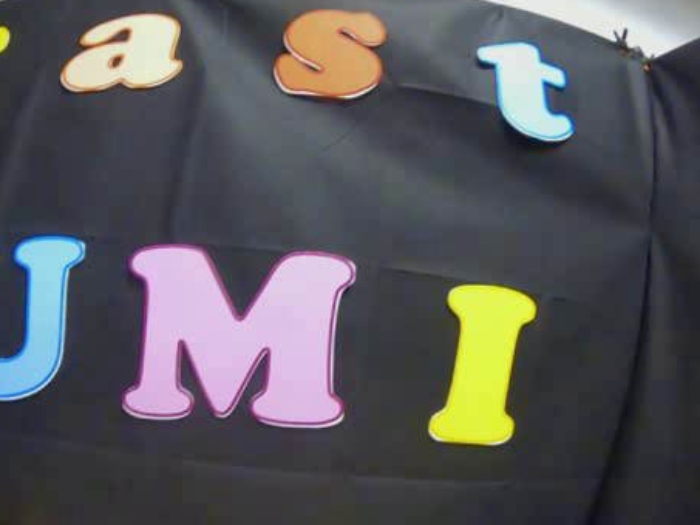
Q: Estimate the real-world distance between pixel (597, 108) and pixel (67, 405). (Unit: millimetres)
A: Approx. 1229 millimetres.
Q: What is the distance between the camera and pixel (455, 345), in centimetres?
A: Approx. 82.3 centimetres.
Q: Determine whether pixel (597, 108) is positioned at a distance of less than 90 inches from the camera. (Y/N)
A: Y.
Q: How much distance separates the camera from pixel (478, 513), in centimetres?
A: Approx. 76.3 centimetres.
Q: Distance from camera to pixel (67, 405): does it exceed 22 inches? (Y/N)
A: Y.
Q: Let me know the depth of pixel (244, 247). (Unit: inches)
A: Approx. 32.1 inches.
